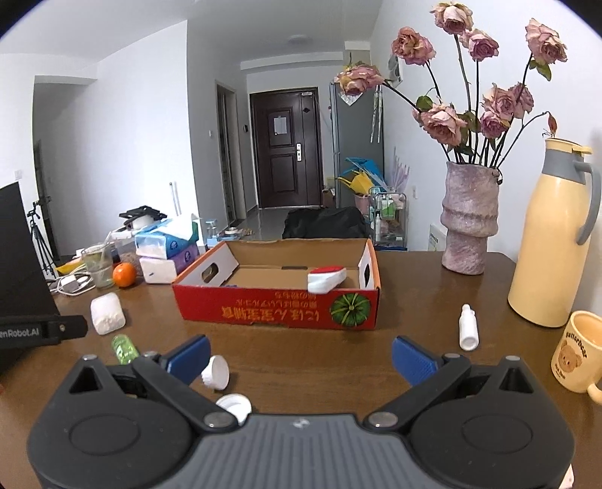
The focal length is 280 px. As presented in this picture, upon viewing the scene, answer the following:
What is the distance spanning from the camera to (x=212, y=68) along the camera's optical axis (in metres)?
2.734

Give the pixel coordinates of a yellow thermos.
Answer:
[546,241]

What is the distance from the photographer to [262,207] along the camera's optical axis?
4.936 m

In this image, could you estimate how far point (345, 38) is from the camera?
2.713m

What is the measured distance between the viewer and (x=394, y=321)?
1.393 ft

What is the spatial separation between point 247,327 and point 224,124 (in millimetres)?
3927

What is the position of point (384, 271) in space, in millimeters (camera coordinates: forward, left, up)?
(596, -179, 1)

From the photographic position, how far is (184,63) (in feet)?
6.938

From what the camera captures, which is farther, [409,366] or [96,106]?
[96,106]

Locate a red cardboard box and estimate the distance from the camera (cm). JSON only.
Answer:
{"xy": [271, 307], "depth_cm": 41.3}

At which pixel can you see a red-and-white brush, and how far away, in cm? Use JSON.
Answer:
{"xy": [326, 280], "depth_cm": 34.6}

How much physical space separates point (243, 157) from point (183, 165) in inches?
70.55

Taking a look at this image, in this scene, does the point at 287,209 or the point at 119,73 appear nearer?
the point at 119,73

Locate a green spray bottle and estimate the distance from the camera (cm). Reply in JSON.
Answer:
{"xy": [123, 348], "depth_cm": 33.4}

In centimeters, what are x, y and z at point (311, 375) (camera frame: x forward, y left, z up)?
(33.2, -1.1, -12.9)

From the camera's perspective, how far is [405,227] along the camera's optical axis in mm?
2076

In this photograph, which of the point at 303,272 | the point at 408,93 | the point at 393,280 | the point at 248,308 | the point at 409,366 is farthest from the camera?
the point at 408,93

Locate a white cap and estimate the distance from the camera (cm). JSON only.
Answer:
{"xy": [215, 372], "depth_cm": 30.4}

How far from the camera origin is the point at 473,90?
77.5cm

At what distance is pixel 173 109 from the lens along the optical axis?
2.340 meters

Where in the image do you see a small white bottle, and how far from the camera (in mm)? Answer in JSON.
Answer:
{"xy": [467, 327], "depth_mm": 347}

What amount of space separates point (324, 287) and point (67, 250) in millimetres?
4631

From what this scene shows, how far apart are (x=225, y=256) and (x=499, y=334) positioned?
0.566 m
